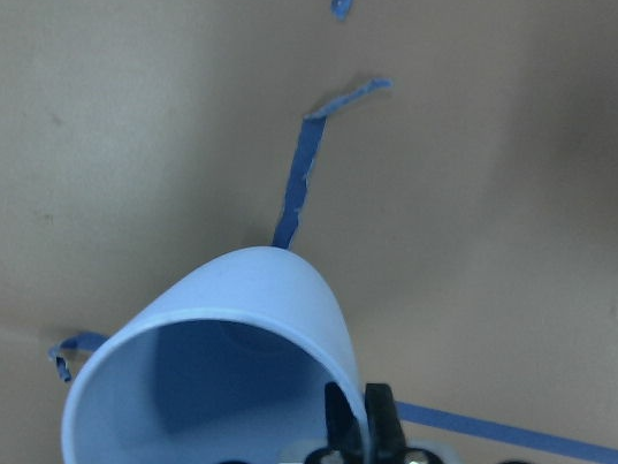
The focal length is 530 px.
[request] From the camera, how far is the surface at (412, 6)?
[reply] About 8.6 in from the camera.
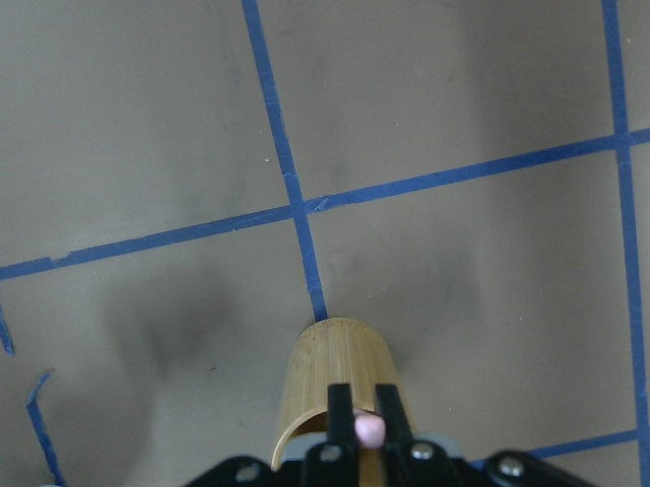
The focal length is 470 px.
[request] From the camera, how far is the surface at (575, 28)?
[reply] About 12.5 in from the camera.
